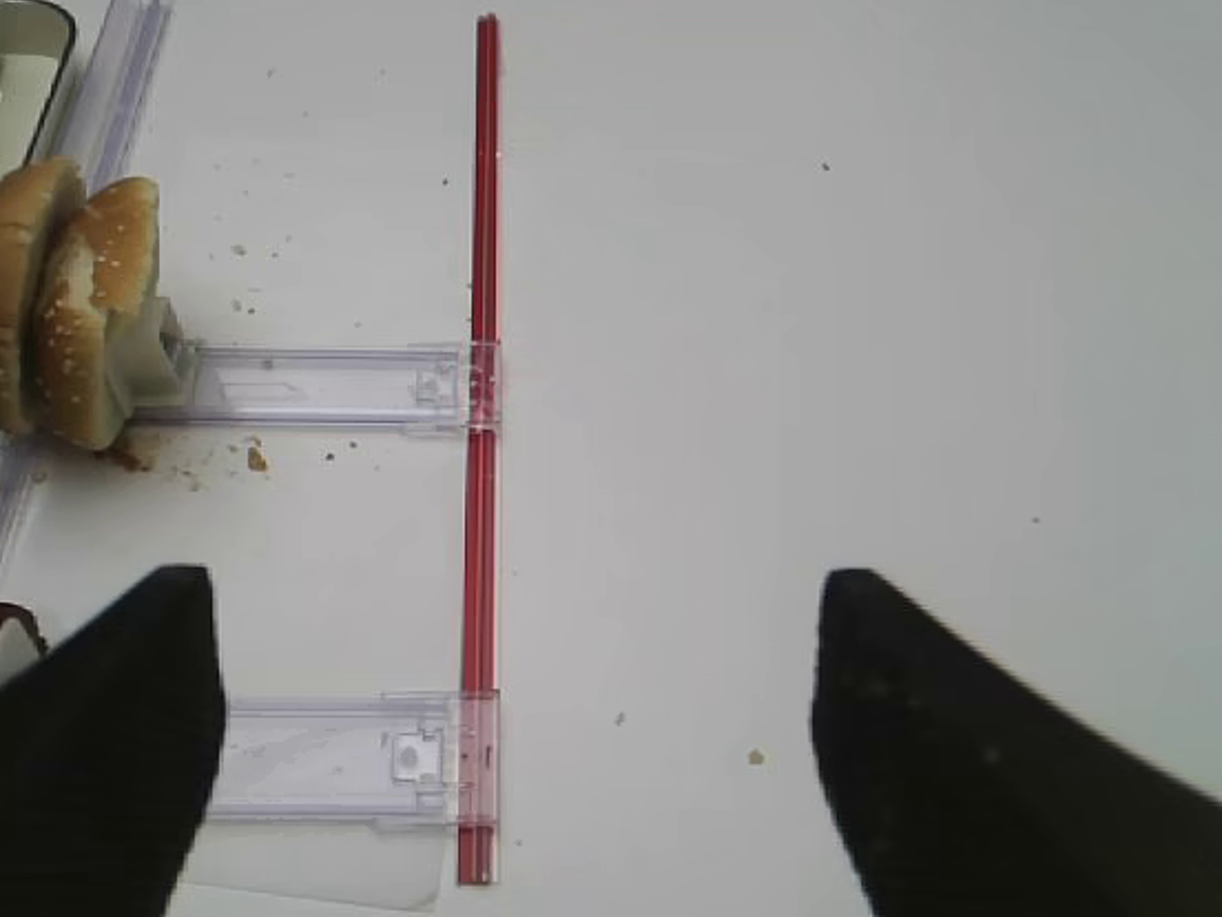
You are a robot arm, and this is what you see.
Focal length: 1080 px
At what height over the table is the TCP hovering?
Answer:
Approx. 22.1 centimeters
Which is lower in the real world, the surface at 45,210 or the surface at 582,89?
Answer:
The surface at 582,89
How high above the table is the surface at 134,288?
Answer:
Approx. 8.1 centimeters
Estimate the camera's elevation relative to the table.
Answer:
Approx. 33.6 centimeters
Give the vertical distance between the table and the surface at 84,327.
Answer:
Approx. 7.7 centimeters
